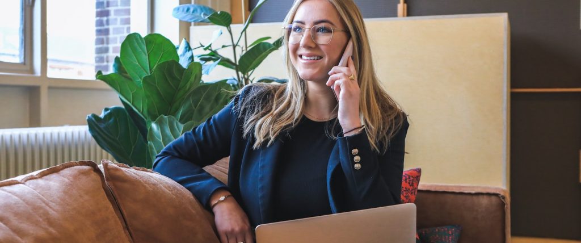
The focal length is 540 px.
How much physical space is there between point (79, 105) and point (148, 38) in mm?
1345

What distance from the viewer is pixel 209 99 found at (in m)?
2.33

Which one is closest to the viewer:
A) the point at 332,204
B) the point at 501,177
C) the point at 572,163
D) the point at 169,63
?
the point at 332,204

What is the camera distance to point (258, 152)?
5.13ft

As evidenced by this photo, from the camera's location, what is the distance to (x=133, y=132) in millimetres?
2439

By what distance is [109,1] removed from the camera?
3928mm

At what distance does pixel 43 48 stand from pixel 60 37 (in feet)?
1.14

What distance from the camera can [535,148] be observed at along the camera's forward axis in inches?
160

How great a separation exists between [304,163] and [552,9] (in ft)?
10.5

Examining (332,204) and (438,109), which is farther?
(438,109)

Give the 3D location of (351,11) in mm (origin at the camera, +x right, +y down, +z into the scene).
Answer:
(181, -327, 1609)

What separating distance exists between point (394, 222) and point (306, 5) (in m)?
0.79

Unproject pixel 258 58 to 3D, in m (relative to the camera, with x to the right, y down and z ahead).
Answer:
(-0.16, -0.32, 2.76)

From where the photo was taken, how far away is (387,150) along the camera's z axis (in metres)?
1.56

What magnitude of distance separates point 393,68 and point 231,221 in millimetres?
2182

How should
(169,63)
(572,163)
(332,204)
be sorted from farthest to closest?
(572,163), (169,63), (332,204)

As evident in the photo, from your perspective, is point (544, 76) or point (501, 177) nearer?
point (501, 177)

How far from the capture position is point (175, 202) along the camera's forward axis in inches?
47.6

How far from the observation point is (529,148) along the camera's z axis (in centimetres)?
407

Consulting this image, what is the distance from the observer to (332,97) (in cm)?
167

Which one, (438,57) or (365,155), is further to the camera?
(438,57)

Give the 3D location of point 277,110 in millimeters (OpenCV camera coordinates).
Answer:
(-40, -33, 1633)

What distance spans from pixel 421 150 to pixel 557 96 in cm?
141
